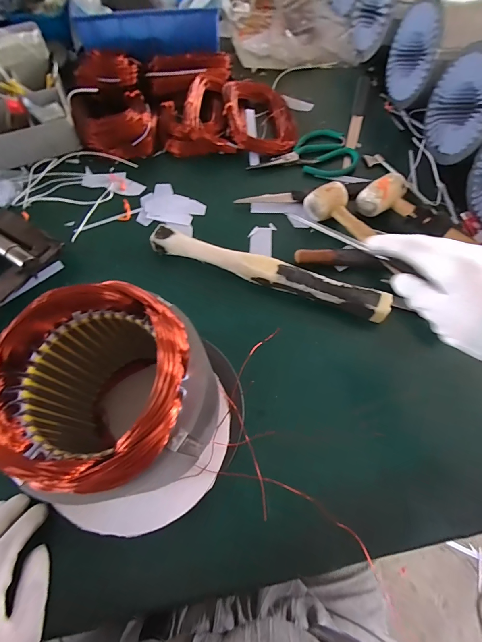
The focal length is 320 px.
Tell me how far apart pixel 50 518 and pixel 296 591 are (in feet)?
1.09

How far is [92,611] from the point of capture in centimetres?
30.0

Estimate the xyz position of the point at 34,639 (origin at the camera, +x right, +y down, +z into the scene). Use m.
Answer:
(-0.176, 0.272, 0.274)

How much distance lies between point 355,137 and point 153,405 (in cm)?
59.4

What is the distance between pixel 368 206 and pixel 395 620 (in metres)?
1.10

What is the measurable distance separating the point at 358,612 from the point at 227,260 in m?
0.50

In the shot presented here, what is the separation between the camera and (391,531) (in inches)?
12.61

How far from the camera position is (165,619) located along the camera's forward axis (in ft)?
1.25

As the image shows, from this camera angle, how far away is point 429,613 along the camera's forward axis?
88.0 cm

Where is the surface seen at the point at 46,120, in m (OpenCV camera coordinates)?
(-0.310, -0.319, 0.511)

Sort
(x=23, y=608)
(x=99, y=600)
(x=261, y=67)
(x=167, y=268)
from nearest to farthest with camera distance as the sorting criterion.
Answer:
(x=23, y=608)
(x=99, y=600)
(x=167, y=268)
(x=261, y=67)

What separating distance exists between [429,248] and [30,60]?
2.142 ft

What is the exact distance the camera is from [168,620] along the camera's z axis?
1.248 feet

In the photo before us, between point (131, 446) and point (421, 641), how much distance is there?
3.817 feet

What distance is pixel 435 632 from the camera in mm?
862

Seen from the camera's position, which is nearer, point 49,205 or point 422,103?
point 49,205

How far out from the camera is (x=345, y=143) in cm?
57.0

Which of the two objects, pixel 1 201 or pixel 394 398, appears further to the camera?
pixel 1 201

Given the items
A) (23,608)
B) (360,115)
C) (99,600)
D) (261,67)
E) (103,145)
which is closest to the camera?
(23,608)

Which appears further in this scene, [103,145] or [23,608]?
[103,145]

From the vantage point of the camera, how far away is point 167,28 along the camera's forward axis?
634 mm

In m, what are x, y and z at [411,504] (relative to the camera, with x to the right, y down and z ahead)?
(0.173, 0.186, 0.325)

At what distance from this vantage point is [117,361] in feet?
1.15
